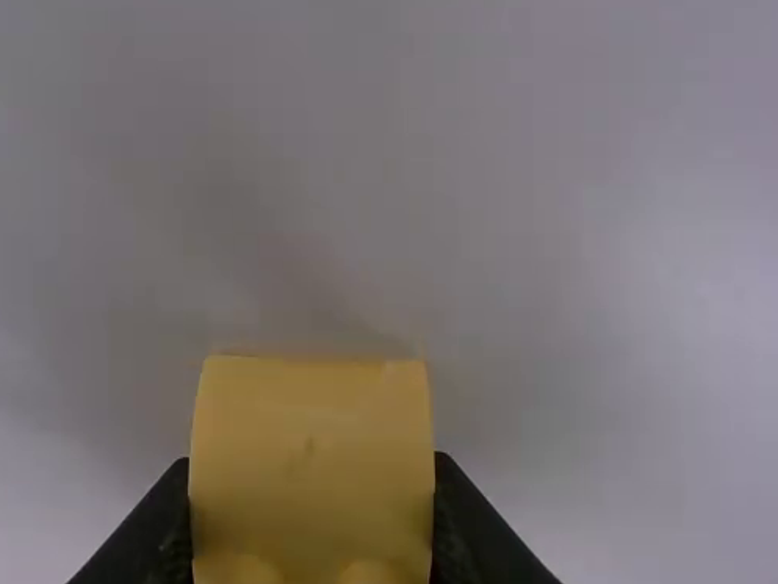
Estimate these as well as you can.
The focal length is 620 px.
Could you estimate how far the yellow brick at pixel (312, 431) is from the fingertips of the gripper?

Close to 20 millimeters.

